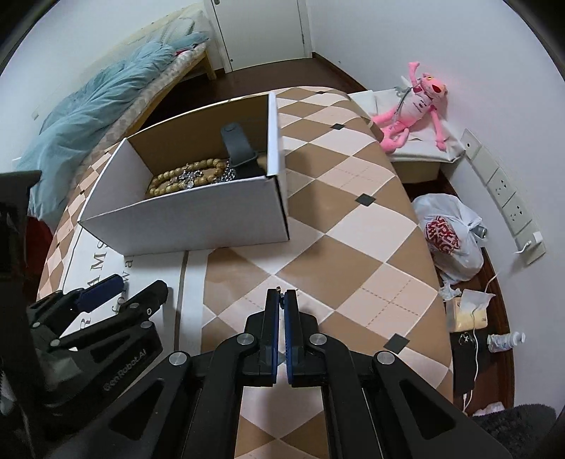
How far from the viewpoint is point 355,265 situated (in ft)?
0.502

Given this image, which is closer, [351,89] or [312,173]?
[312,173]

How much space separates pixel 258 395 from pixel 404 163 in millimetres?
684

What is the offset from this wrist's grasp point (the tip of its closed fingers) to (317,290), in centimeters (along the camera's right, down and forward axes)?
(2.5, -0.2, 2.0)

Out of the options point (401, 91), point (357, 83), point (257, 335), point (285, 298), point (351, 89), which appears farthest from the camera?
point (351, 89)

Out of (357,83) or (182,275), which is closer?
(182,275)

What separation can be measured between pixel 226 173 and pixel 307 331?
18.2 centimetres

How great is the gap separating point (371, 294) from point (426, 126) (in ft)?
2.530

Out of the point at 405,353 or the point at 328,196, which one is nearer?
the point at 405,353

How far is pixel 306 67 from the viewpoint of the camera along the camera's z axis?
154.7 cm

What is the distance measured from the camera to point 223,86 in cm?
152.2

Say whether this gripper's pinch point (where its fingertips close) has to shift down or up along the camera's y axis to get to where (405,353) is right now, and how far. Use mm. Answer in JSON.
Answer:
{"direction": "down", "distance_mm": 40}

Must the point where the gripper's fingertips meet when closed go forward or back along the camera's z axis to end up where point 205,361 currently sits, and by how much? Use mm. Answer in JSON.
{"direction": "back", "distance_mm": 59}

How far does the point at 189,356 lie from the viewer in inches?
2.64

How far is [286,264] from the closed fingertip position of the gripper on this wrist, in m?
0.038

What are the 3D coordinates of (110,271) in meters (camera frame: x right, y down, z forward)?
(-0.187, 0.034, 0.185)

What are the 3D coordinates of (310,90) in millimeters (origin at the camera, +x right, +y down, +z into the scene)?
(52, -256, 306)

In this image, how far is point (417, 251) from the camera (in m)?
0.149

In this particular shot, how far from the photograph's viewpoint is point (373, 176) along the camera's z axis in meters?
0.192

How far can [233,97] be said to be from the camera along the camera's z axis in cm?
133.5

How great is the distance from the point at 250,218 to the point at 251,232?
17 millimetres

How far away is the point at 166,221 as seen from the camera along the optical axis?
13.9 cm

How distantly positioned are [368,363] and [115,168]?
0.874ft

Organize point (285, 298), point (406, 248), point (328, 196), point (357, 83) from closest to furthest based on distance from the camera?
point (285, 298), point (406, 248), point (328, 196), point (357, 83)

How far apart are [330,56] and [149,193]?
77.19 inches

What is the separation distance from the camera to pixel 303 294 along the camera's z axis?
149 millimetres

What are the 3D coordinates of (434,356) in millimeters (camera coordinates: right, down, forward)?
(108, 82, 109)
